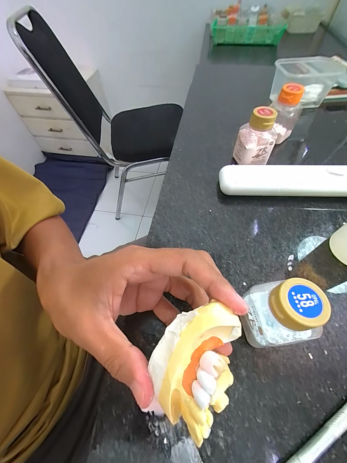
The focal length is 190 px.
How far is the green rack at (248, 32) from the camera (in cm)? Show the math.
Opposite edges: (210, 31), (285, 31)
True span ≈ 31.5 cm
Span in pixels = 285 − 210 = 75 px
Distance from the camera = focal length × true span ÷ span in pixels = 190 × 31.5 ÷ 75 = 79.8 cm
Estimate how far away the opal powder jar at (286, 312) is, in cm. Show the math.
Opposite edges: (241, 317), (330, 317)
True span ≈ 6.7 cm
Span in pixels = 330 − 241 = 89 px
Distance from the camera = focal length × true span ÷ span in pixels = 190 × 6.7 ÷ 89 = 14.3 cm
